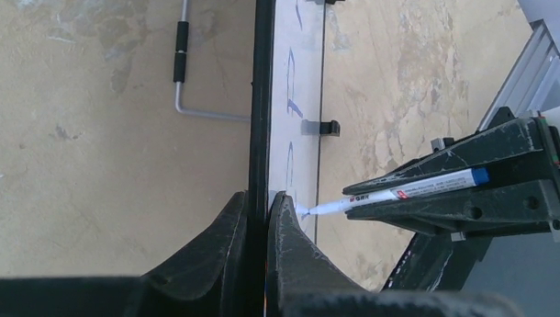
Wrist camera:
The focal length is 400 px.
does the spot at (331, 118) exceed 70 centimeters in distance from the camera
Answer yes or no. No
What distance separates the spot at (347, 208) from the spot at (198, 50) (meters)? 0.200 meters
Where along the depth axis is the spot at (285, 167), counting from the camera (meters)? 0.148 meters
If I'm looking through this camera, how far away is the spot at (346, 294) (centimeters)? 3.5 centimeters
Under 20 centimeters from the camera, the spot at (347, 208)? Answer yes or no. No
